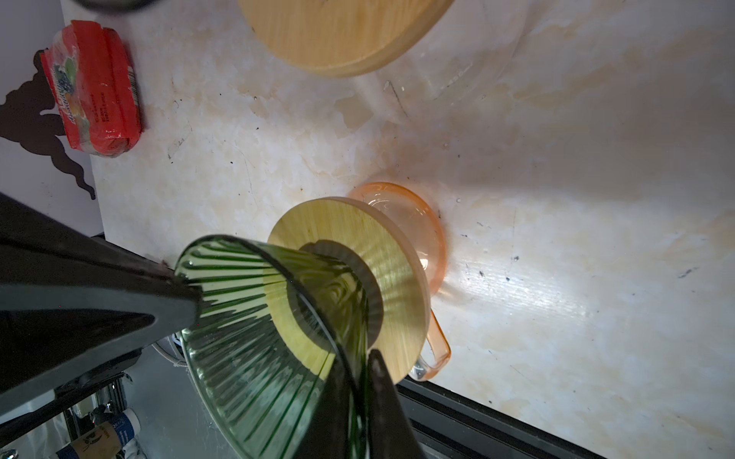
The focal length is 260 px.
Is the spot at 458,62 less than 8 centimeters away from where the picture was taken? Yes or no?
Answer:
No
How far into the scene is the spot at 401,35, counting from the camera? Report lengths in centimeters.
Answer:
7.7 centimeters
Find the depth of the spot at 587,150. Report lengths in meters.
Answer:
0.154 meters
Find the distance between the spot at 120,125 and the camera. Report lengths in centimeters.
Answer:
33.4 centimeters
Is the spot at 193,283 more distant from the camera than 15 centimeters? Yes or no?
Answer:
No
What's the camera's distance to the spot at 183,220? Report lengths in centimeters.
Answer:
36.8 centimeters
